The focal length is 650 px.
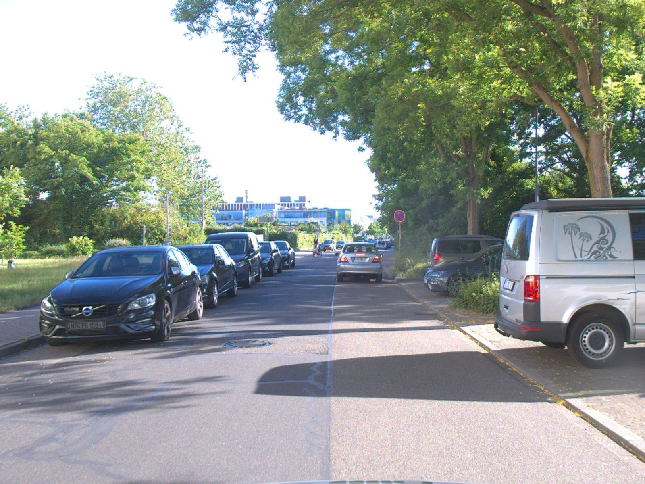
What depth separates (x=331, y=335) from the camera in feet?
35.4

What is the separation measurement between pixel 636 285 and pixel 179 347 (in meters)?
6.32

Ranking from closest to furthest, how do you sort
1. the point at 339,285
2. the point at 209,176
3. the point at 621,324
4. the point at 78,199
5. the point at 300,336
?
1. the point at 621,324
2. the point at 300,336
3. the point at 339,285
4. the point at 78,199
5. the point at 209,176

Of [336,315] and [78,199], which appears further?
[78,199]

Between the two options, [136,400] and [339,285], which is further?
[339,285]

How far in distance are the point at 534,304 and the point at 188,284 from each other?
6.18 m

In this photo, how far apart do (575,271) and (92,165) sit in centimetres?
4907

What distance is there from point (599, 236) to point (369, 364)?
3.25m

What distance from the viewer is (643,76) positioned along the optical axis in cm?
1242

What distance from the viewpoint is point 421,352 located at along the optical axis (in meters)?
9.18

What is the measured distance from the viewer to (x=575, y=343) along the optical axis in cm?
792

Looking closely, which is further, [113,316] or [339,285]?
[339,285]

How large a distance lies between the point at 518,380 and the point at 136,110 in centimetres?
5574

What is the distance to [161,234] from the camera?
53681 mm

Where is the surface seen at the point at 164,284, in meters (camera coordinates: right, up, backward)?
(-2.49, -0.64, -10.39)

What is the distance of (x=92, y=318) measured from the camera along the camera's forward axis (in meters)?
9.46

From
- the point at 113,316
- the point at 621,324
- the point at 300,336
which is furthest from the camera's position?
the point at 300,336

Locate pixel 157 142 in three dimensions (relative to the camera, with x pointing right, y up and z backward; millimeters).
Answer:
(-14346, 8273, -57255)

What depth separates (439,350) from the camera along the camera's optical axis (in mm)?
9459

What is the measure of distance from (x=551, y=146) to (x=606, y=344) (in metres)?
34.6

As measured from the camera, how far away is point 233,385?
694 centimetres

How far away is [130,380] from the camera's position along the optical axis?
733 centimetres

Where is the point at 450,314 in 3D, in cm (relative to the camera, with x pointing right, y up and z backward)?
(269, -146, -1360)
